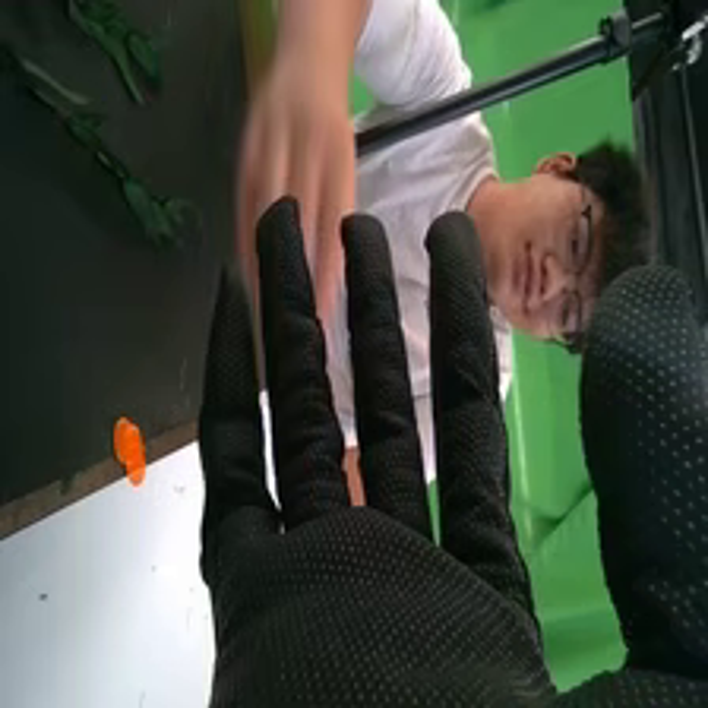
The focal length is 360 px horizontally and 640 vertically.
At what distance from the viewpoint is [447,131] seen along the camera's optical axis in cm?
56.5

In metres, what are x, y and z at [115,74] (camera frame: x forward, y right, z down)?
(0.196, -0.134, -0.086)

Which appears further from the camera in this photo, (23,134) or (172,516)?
(172,516)

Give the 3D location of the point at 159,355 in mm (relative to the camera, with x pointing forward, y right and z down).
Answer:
(207, -116, 1)

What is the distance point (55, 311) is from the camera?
148 mm

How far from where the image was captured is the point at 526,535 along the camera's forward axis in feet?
4.344

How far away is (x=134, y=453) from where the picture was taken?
7.13 inches

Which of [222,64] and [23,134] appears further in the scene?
[222,64]

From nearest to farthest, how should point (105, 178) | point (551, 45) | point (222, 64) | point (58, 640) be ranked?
point (58, 640) → point (105, 178) → point (222, 64) → point (551, 45)

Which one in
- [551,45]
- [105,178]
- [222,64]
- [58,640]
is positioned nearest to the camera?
[58,640]

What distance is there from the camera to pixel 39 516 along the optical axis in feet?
0.440

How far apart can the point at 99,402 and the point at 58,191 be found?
55mm

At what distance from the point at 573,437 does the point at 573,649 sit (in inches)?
16.97

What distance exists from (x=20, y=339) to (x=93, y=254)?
4.3 centimetres

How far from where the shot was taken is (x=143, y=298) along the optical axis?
19.9 centimetres

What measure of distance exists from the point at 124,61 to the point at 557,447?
1.453 metres

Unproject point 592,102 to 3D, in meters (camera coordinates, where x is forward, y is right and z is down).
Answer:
(1.346, 0.894, -0.533)

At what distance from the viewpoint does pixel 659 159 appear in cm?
251.1

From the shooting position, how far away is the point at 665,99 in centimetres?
242.5

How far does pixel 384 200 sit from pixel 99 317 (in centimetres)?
46.3

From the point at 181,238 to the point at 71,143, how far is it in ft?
0.258

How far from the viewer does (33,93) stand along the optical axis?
0.486 feet

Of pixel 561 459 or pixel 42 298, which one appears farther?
pixel 561 459
